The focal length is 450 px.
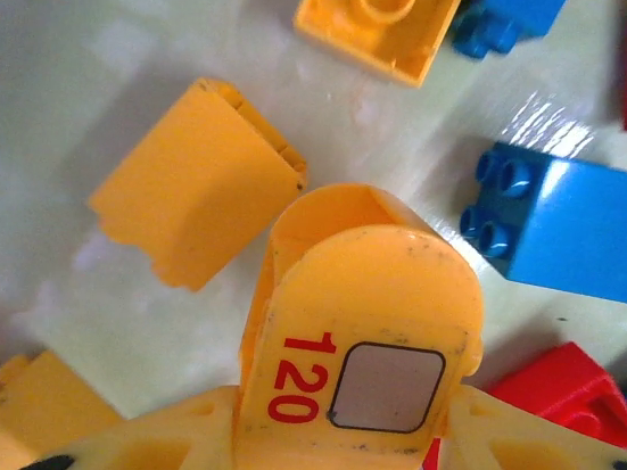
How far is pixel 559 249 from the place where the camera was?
0.11 metres

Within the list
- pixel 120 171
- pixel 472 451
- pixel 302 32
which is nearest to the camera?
pixel 472 451

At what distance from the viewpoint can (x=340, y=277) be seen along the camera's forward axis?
2.83 inches

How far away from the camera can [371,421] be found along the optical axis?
82 mm

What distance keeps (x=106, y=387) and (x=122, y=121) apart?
0.09 metres

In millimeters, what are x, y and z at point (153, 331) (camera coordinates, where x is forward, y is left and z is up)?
(145, 51, -31)

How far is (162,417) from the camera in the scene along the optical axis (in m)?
0.08

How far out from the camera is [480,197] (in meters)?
0.13

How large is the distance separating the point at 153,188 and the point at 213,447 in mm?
58

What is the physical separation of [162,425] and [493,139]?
0.11m

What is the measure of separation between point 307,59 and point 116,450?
100 mm

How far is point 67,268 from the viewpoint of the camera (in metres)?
0.14

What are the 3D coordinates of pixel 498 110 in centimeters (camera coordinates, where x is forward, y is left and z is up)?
(12.6, -5.3, 3.5)

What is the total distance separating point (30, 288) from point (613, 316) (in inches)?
7.49

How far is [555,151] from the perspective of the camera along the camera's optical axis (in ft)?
0.42

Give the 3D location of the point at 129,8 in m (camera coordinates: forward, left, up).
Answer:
(0.117, 0.047, 0.058)

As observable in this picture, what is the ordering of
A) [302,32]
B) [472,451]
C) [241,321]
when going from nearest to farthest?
[472,451] < [302,32] < [241,321]

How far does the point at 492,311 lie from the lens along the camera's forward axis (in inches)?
5.71

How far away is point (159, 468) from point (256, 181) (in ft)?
0.19

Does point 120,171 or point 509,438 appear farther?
point 120,171

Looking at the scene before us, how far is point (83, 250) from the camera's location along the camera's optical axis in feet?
0.45

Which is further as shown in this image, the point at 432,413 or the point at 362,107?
the point at 362,107
